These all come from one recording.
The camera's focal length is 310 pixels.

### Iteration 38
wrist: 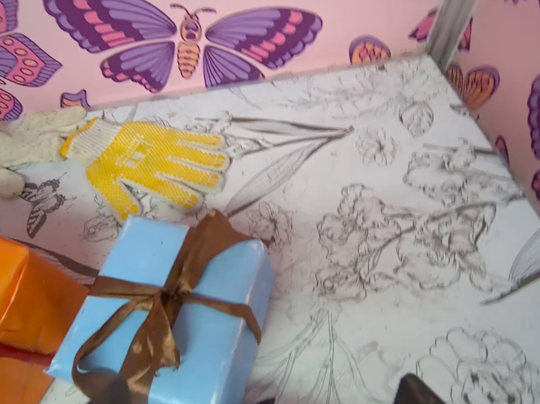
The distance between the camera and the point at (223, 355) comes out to 8.5 in.
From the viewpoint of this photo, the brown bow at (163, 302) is 8.7 in away.
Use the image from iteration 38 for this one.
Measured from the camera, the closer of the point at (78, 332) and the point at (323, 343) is the point at (78, 332).

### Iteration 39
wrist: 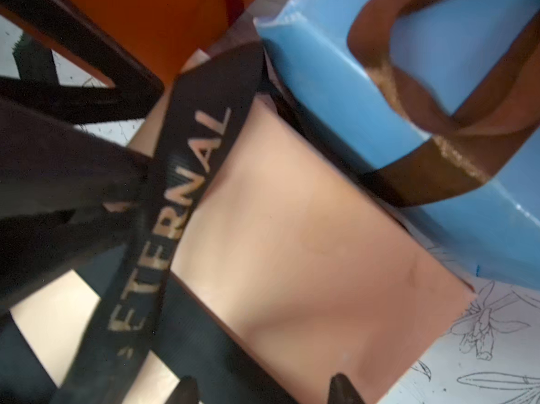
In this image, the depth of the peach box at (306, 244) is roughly 4.3 in.
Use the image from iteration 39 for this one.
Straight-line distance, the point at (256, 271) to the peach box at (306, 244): 0.8 in.
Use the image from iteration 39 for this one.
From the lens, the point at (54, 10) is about 3.3 in away.
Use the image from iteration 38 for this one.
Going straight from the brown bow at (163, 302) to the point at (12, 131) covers 16.4 in.
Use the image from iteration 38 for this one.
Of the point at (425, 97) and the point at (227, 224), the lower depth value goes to the point at (227, 224).
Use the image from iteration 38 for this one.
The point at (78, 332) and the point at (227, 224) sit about 5.4 in from each other.
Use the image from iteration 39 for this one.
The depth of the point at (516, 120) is 3.3 in.
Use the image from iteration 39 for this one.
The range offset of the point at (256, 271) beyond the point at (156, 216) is 1.0 in.
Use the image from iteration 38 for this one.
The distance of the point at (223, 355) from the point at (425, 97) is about 16.9 in.
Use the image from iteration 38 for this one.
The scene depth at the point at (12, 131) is 17.9 in.
